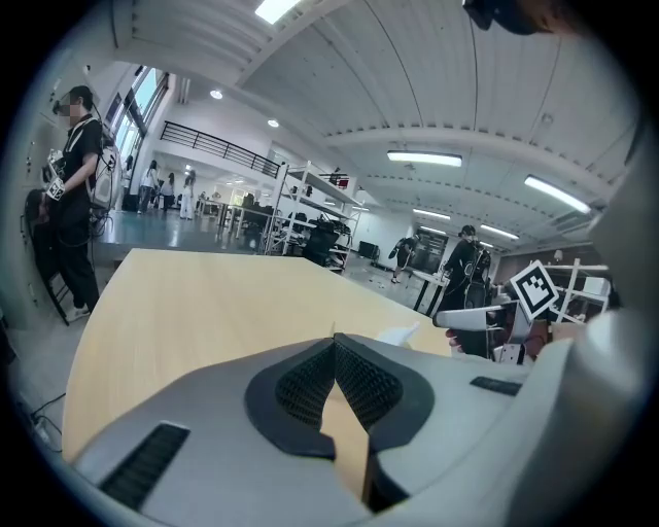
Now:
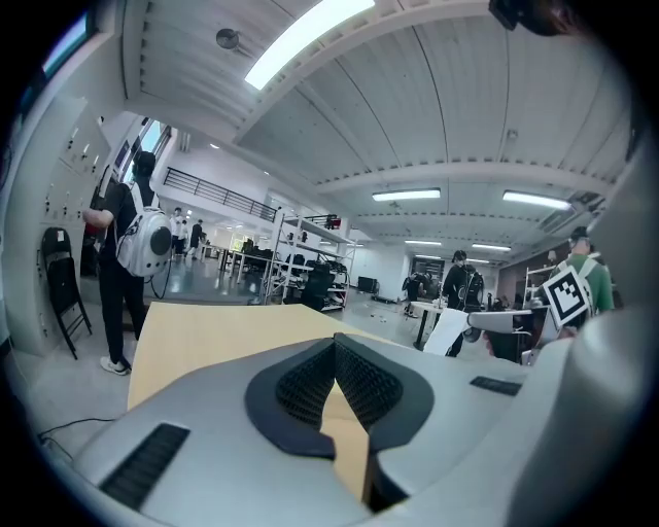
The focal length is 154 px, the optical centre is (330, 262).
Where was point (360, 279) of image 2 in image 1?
[362, 244]
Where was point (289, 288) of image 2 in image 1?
[290, 244]
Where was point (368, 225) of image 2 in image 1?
[376, 188]
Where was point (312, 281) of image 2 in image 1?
[314, 239]
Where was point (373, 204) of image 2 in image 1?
[386, 164]
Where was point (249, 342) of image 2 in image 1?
[241, 291]
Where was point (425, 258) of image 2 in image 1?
[430, 231]
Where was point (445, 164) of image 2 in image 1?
[471, 132]
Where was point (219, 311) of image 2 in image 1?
[210, 258]
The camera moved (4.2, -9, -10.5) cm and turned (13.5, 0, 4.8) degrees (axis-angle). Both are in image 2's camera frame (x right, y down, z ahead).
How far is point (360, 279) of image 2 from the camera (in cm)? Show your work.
Same point in image 1: (362, 244)
Lens distortion: small
With the camera's turn undone = (362, 244) rotated by (-13.5, 0, -4.8) degrees = (362, 278)
Parallax in x = 362 − 360 = 2 px, too small to triangulate
Depth by eye ≈ 541.8 cm
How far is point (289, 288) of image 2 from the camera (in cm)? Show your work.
Same point in image 1: (290, 244)
Lens distortion: small
With the camera's turn undone = (290, 244) rotated by (-13.5, 0, -4.8) degrees = (290, 284)
Parallax in y = 284 − 288 = -4 px, too small to triangulate
Depth by eye ≈ 255.6 cm
